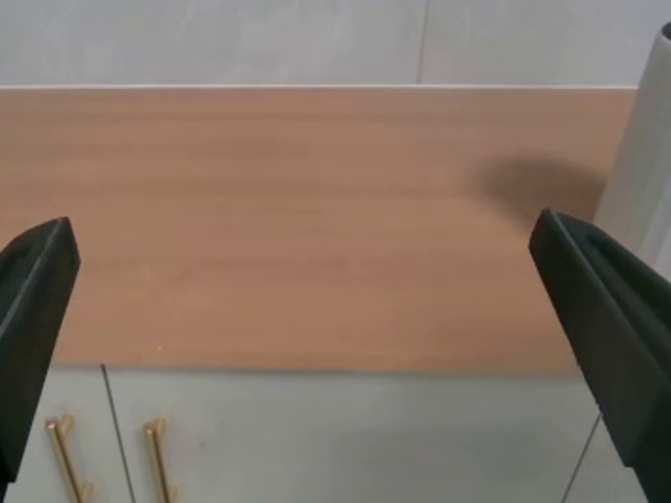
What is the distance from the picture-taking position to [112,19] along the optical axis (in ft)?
2.904

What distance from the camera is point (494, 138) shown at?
0.805 metres

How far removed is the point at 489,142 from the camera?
0.792m

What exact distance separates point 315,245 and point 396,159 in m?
0.216

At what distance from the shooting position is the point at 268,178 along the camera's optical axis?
68.2 cm

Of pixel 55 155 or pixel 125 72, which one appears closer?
pixel 55 155

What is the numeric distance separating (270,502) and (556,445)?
0.260 m

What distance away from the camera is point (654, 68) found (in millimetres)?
456

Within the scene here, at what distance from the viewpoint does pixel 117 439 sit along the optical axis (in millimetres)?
509

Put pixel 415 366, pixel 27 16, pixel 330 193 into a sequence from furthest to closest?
pixel 27 16
pixel 330 193
pixel 415 366

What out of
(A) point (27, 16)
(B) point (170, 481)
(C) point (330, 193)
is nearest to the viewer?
(B) point (170, 481)

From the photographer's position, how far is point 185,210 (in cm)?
61.8

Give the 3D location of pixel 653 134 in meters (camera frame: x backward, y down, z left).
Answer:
(-0.459, -0.082, -0.221)

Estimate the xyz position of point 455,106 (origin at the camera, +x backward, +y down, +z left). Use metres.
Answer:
(-0.903, -0.206, -0.167)

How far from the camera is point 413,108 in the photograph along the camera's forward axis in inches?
35.04

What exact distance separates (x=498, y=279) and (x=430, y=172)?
208 mm

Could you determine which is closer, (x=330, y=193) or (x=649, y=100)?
(x=649, y=100)

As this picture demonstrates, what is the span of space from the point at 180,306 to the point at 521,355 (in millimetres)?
262

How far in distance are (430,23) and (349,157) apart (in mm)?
312

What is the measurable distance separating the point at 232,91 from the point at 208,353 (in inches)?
22.98

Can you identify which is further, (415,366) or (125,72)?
(125,72)

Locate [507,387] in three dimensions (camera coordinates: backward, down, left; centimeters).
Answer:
(-48.1, 10.3, -12.9)

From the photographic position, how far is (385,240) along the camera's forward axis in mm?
585
